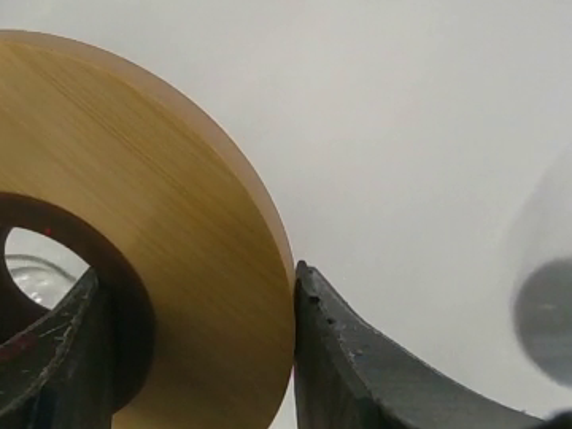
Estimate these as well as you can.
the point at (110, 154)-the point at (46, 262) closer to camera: The point at (110, 154).
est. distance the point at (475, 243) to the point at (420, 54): 145 mm.
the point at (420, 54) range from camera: 471 mm.
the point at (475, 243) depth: 448 mm.
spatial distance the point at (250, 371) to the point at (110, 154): 53 mm.
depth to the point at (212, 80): 442 mm.
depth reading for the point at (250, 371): 130 mm.
